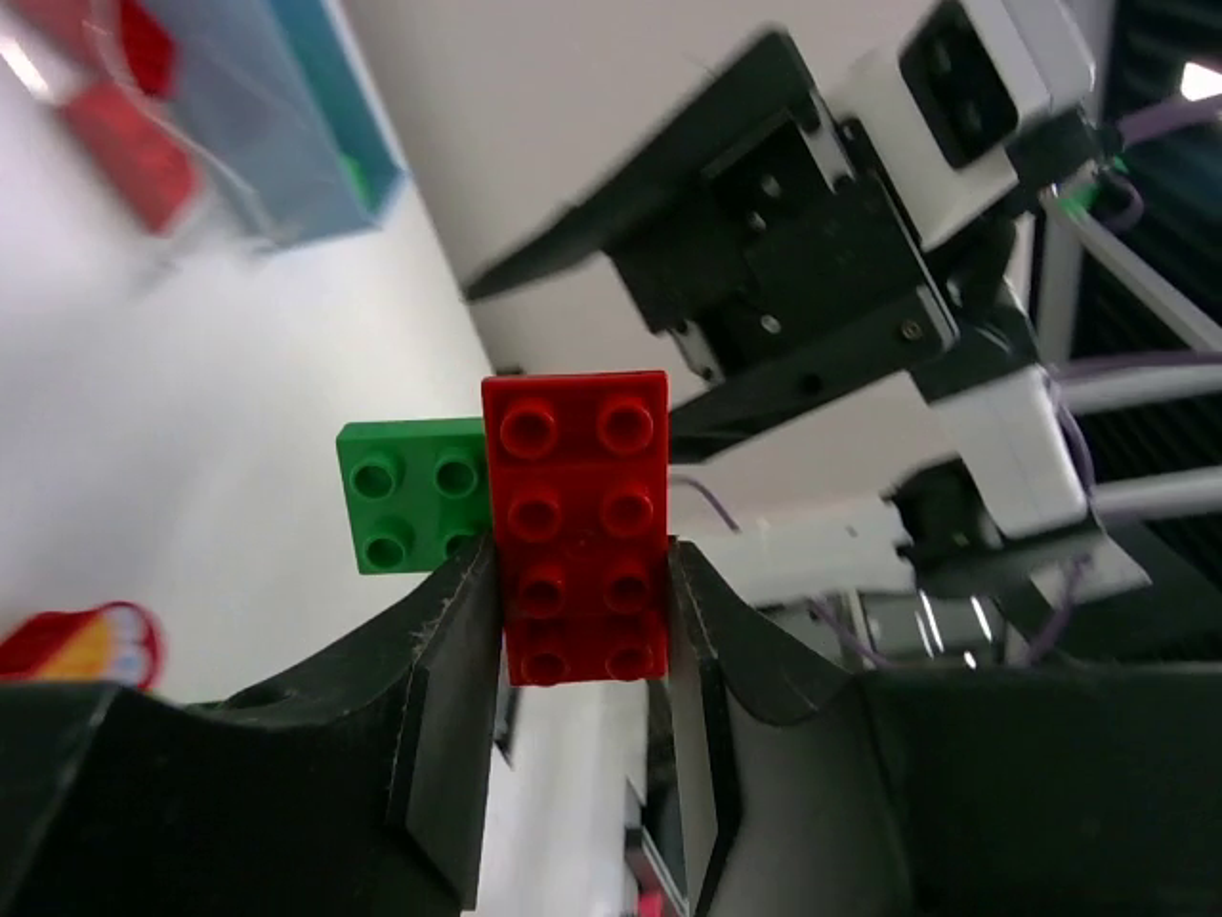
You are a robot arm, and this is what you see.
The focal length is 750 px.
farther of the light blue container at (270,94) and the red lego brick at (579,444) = The light blue container
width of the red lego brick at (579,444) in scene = 0.032 m
